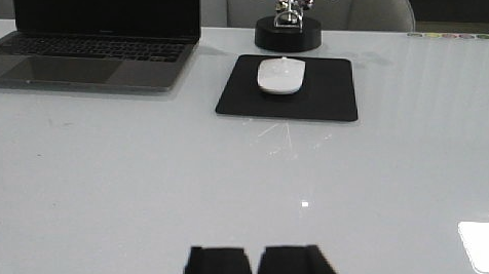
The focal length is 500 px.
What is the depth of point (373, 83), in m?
0.67
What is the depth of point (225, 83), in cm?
66.3
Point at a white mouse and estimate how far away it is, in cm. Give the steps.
Position in the image: (280, 75)
Edge pixels: (257, 75), (303, 75)
Apparent size = 303 − 257 = 46 px
Real size ≈ 5.7 cm
Depth = focal length × real size ÷ apparent size = 500 × 5.7 ÷ 46 = 62.0 cm
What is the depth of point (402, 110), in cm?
59.4
